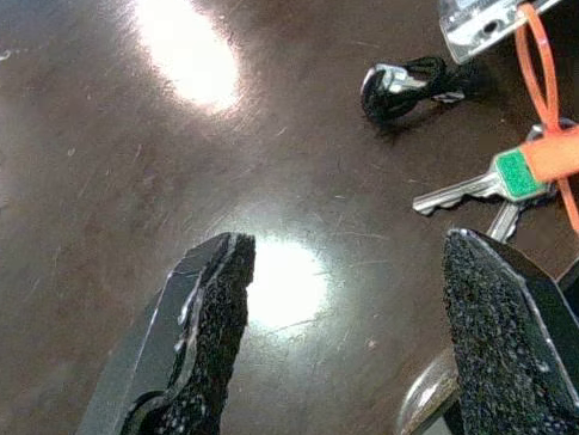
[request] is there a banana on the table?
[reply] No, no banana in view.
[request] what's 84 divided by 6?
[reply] 84 divided by 6 is 14.
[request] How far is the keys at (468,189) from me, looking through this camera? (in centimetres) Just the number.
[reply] 17.6
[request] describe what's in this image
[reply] A wrist-camera view of two dark, rough-textured gripper fingers over a shiny, scratched brown surface, with keys on an orange tag, a small black-and-silver item and a partly visible metallic object near the right side.
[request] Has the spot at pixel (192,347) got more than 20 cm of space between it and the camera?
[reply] No.
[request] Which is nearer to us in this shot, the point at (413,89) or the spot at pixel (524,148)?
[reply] spot at pixel (524,148)
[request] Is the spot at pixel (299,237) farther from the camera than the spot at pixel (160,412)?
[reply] Yes.
